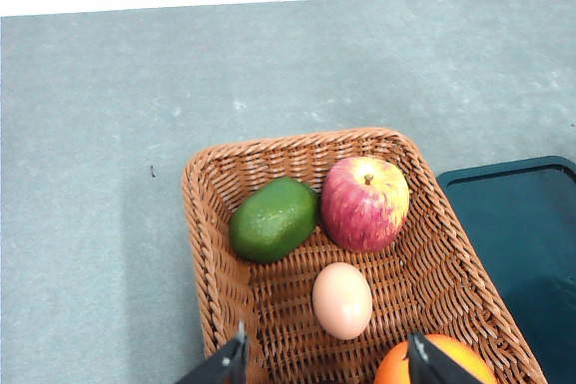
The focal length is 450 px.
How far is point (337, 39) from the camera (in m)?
0.59
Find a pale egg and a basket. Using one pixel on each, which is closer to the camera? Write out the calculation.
Pale egg: at (342, 298), depth ≈ 31.9 cm
Basket: at (431, 286), depth ≈ 35.4 cm
Comparison: 31.9 < 35.4
Closer to the camera: pale egg
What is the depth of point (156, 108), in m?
0.48
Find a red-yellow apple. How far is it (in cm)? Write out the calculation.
Pixel: (364, 194)
Edges: (365, 157), (365, 250)
Span in pixels = 250 - 157 = 93 px
Physical span ≈ 7.5 cm
Depth = focal length * physical span / span in pixels = 450 * 7.5 / 93 = 36.3 cm
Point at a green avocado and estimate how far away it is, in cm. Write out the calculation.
Pixel: (278, 216)
Edges: (236, 251), (312, 190)
Span in pixels = sqrt((312 - 236)^2 + (251 - 190)^2) = 97 px
Physical span ≈ 7.7 cm
Depth = focal length * physical span / span in pixels = 450 * 7.7 / 97 = 35.7 cm
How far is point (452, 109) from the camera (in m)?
0.53
